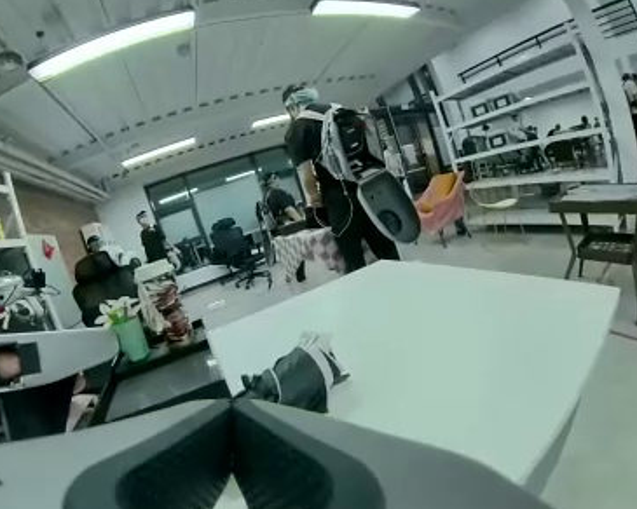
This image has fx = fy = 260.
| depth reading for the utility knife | not in frame |
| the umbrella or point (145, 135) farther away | point (145, 135) |
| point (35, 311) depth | 0.988 meters |
